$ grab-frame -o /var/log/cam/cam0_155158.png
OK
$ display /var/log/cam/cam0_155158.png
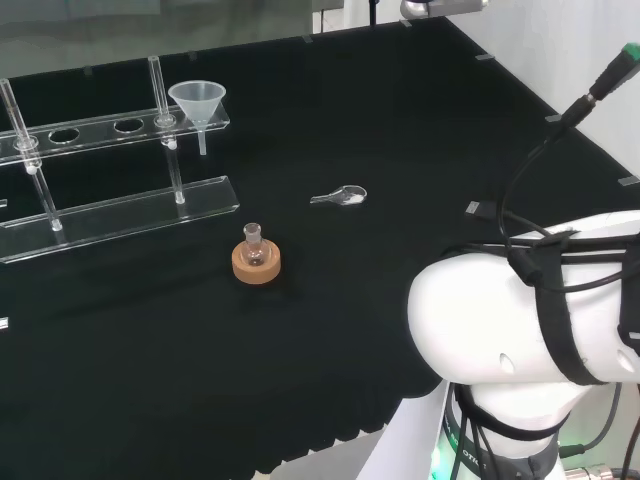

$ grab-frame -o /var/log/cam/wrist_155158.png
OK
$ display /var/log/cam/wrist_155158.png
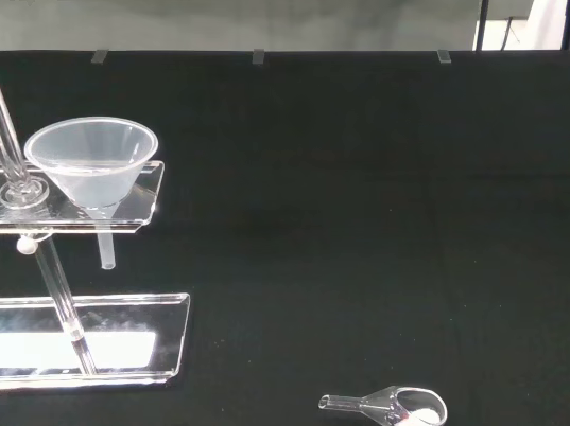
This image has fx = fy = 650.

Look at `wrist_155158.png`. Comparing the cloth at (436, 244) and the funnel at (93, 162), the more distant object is the cloth.
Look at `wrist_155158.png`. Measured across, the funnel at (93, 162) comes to 7 centimeters.
